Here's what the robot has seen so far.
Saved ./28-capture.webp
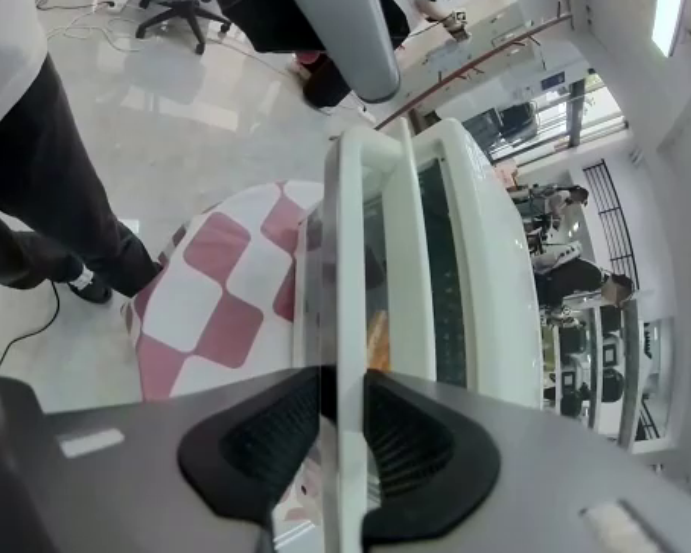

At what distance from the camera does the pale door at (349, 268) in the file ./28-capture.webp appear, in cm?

10.9

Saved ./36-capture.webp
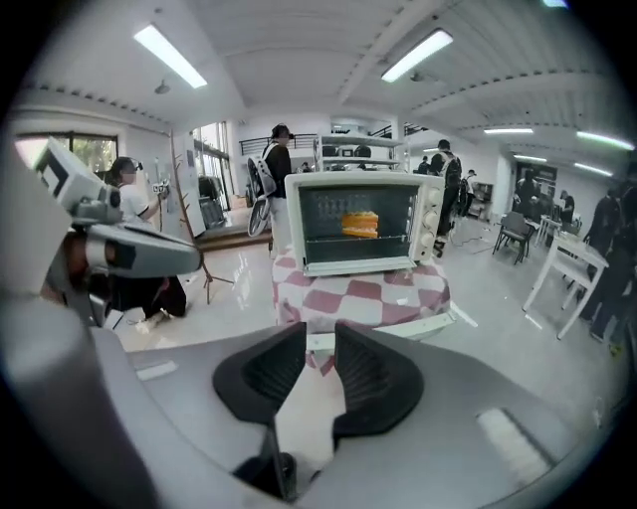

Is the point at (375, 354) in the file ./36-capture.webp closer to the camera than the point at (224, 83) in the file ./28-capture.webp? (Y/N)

Y

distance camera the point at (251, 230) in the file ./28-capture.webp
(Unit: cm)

30.2

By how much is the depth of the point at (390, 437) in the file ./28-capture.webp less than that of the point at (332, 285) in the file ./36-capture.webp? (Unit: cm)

30.4

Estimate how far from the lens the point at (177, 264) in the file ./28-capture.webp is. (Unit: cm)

23.4

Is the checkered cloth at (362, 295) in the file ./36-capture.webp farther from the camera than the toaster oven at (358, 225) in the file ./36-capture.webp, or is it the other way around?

toaster oven

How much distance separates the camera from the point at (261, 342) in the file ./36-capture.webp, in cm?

6.5

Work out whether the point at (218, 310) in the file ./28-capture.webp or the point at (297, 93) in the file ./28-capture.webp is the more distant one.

point at (297, 93) in the file ./28-capture.webp

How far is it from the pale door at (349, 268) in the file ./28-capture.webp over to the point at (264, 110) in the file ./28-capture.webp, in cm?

157.0

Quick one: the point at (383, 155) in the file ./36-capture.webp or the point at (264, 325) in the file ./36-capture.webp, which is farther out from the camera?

point at (383, 155) in the file ./36-capture.webp

